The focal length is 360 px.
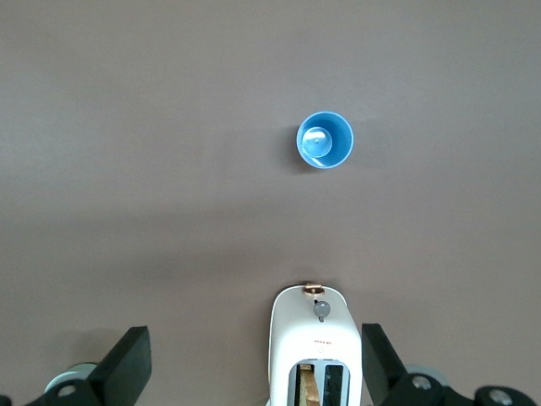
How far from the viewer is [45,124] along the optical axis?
0.636 m

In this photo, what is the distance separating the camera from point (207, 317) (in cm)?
68.3

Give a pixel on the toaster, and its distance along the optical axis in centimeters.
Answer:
(315, 348), 51.3 centimeters

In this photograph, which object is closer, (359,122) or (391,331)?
(359,122)

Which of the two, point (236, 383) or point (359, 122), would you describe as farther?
point (236, 383)

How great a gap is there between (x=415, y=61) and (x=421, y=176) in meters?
0.199

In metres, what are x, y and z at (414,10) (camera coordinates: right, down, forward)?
(0.245, -0.328, 0.599)

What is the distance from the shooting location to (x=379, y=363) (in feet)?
0.386

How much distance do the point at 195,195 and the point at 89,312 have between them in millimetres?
305

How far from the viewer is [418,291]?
2.194ft

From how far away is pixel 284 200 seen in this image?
64.9cm

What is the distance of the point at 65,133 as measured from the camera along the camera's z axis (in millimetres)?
638

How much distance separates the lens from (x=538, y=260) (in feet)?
2.155

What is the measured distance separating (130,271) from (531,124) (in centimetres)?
77.6

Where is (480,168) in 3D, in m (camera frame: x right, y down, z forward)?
(0.379, -0.062, 0.635)

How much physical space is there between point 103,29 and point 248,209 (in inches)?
15.55

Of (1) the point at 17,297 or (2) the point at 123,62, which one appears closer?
(2) the point at 123,62

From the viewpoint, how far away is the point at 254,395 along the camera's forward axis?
2.313 ft
